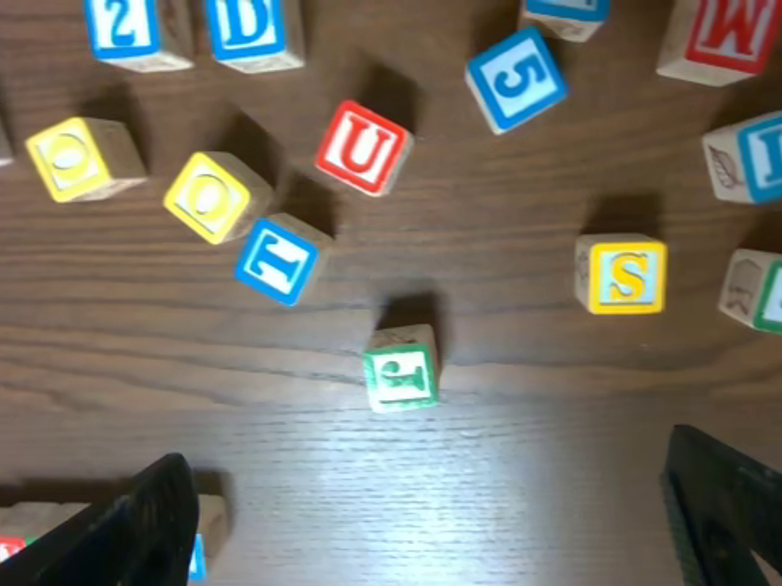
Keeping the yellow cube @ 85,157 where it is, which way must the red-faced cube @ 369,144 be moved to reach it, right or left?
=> Left.
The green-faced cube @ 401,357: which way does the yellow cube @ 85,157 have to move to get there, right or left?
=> Right.
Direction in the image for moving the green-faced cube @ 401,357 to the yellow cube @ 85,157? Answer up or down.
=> Up.
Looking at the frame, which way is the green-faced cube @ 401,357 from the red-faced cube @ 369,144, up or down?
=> Down.
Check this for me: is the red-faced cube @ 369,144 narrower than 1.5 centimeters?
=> No.
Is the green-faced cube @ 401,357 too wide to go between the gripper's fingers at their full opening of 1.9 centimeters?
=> Yes.
